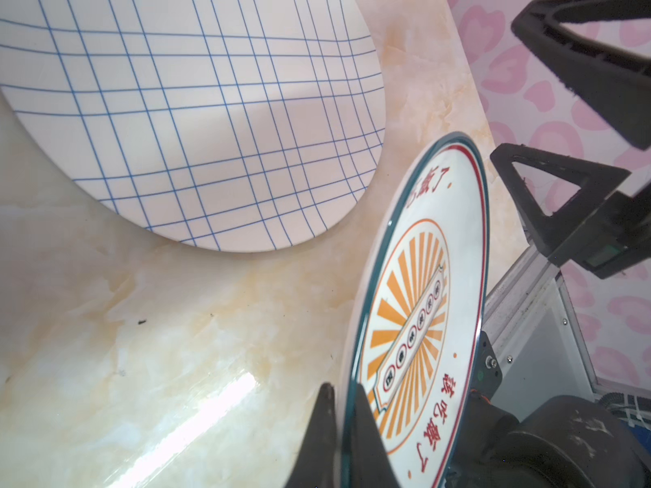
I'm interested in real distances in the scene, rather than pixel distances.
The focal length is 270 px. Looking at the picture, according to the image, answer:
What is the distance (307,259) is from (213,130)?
0.363 ft

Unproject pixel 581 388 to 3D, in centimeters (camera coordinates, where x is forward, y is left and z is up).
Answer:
(41.5, -41.2, -21.8)

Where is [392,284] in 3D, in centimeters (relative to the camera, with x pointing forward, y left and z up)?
(13.3, -3.4, -1.9)

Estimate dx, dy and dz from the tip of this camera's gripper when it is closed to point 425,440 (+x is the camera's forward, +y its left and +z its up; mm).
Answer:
(84, -63, -71)

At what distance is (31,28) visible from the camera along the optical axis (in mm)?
155

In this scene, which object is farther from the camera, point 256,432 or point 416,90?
point 416,90

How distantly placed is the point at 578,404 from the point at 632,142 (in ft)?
0.640

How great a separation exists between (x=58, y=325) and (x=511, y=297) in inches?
17.33

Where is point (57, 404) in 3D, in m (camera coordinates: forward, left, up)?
(0.154, 0.143, -0.081)

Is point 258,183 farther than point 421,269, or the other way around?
point 258,183

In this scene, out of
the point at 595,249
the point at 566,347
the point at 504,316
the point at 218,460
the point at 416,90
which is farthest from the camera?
the point at 566,347

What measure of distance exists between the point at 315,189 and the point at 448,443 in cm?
20.5

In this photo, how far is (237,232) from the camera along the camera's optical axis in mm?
195

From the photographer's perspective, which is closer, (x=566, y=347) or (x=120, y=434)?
(x=120, y=434)

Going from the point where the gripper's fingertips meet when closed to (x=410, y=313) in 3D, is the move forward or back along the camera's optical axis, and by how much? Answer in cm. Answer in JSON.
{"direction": "forward", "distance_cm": 6.2}

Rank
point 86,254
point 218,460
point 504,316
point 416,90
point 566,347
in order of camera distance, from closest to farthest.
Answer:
1. point 86,254
2. point 218,460
3. point 416,90
4. point 504,316
5. point 566,347

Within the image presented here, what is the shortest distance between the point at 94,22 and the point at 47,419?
210 mm

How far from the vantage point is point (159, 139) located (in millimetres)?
180

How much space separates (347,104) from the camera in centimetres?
24.6

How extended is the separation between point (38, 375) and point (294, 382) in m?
0.146

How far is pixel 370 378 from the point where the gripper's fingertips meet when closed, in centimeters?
3.4

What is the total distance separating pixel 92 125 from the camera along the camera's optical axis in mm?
166

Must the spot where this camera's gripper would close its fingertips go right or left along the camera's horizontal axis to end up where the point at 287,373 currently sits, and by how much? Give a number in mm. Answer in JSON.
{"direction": "left", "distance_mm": 33}

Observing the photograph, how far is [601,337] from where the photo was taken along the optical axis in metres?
0.410

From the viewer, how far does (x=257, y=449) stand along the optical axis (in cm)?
19.9

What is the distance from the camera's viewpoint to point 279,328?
21.1cm

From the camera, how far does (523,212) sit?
0.186 m
